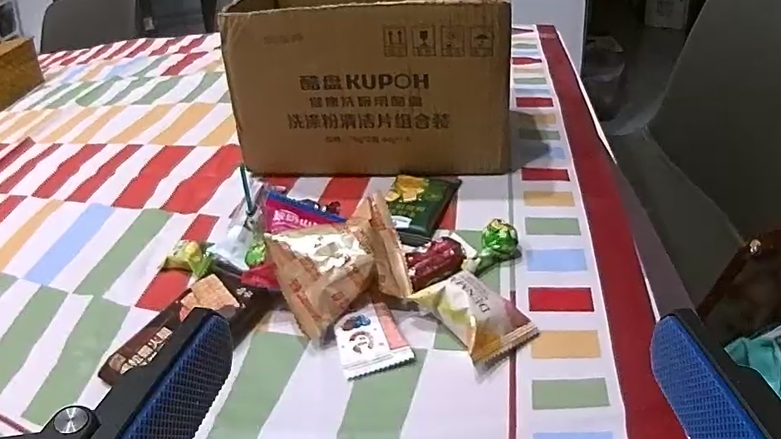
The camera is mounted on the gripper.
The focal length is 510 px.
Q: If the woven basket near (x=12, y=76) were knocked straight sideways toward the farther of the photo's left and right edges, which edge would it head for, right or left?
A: Right
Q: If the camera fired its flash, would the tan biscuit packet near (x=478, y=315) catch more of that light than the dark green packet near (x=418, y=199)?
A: Yes
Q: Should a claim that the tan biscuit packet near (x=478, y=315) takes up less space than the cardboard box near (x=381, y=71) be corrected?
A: No
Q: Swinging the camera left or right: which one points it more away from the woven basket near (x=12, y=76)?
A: Right
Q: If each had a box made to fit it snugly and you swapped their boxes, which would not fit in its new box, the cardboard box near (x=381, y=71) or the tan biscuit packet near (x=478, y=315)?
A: The cardboard box
